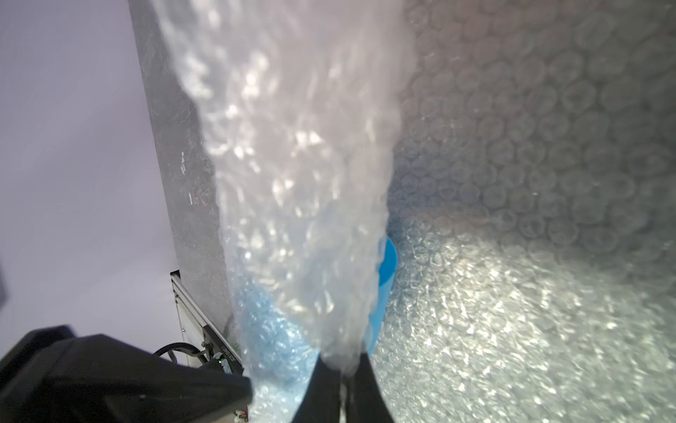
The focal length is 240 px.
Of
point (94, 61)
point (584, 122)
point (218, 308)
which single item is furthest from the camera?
point (94, 61)

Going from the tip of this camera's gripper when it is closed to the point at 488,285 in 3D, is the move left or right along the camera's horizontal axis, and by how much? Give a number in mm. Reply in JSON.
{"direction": "right", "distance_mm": 74}

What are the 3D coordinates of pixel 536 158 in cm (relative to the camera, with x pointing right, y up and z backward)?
(8.1, 1.8, -9.8)

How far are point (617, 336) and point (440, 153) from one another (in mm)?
97

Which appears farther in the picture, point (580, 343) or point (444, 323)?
point (444, 323)

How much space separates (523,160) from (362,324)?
93mm

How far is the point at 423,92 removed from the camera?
122 mm

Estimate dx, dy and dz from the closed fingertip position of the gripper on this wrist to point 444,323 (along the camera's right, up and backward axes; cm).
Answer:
(6.1, -1.4, -4.4)

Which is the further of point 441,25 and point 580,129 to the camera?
point 441,25

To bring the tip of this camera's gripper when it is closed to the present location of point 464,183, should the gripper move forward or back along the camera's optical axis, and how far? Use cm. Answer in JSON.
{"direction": "forward", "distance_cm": 2.3}

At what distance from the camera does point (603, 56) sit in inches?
3.21

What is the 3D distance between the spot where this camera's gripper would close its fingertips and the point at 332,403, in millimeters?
36

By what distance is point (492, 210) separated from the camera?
112 mm

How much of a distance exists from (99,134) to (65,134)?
4.3cm

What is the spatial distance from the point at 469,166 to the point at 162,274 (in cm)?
69.8

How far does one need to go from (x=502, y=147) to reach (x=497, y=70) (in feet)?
0.100

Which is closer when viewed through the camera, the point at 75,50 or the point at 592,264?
the point at 592,264

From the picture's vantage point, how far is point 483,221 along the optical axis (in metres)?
0.115

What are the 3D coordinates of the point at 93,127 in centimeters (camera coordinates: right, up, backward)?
(-46.5, 13.8, -44.6)

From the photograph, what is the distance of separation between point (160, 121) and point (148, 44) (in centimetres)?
10.8

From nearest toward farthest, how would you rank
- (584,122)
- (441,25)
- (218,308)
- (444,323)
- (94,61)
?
(584,122)
(441,25)
(444,323)
(218,308)
(94,61)

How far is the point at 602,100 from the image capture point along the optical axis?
8.4cm

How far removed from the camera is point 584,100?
86 millimetres

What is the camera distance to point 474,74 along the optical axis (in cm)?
10.7

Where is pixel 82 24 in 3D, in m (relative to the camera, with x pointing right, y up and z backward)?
(-0.451, 0.295, -0.413)

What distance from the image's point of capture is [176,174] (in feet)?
1.343

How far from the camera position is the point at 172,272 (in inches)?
23.09
